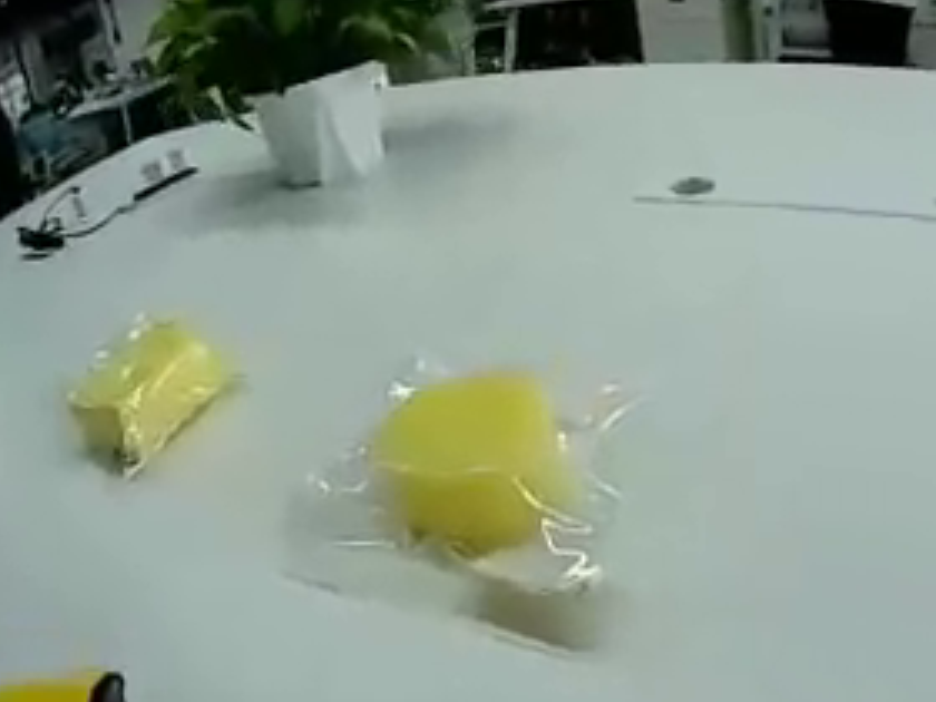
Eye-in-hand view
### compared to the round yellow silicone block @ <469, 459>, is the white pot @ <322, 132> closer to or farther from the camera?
farther

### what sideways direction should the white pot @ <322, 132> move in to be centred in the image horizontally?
right

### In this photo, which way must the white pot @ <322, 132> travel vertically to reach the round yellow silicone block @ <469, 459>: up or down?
down

